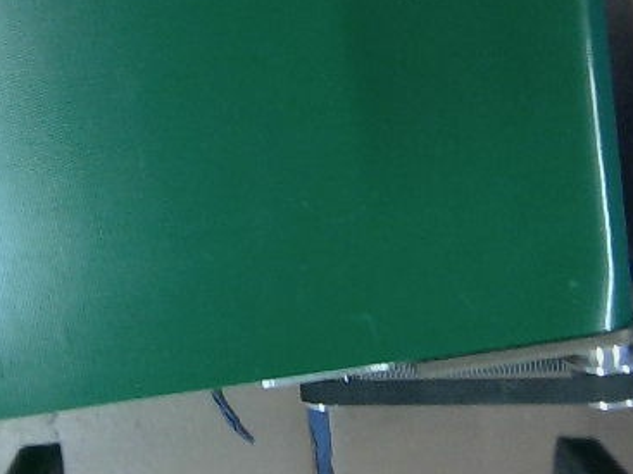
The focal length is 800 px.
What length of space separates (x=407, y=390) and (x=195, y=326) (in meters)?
0.086

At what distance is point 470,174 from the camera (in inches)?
10.88

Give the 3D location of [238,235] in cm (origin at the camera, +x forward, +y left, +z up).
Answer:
(27.5, 2.7, 0.1)

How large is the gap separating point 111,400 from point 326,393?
0.278ft

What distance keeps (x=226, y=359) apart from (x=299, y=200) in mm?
61

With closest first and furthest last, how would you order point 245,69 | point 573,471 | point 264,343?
1. point 573,471
2. point 245,69
3. point 264,343

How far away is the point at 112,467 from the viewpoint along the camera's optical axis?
37.0 cm

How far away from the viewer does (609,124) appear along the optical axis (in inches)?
10.92

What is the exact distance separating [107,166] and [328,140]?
7.5 centimetres

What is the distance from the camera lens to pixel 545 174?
0.913 ft

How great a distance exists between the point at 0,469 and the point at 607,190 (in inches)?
11.25

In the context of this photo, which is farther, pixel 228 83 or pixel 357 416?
pixel 357 416

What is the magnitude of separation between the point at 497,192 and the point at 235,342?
0.104 metres

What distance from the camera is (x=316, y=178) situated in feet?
0.895

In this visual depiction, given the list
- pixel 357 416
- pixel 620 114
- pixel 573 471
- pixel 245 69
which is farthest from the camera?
pixel 357 416

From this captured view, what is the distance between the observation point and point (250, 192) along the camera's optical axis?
10.72 inches

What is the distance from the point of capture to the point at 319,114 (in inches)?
10.54

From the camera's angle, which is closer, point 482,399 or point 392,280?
point 392,280

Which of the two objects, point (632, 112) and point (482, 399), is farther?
point (632, 112)

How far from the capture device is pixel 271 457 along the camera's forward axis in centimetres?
37.3

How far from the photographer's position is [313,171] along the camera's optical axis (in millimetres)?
272

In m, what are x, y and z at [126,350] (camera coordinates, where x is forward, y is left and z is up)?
(0.281, 0.066, -0.040)

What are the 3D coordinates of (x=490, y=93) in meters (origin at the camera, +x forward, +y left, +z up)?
(0.271, -0.058, 0.048)
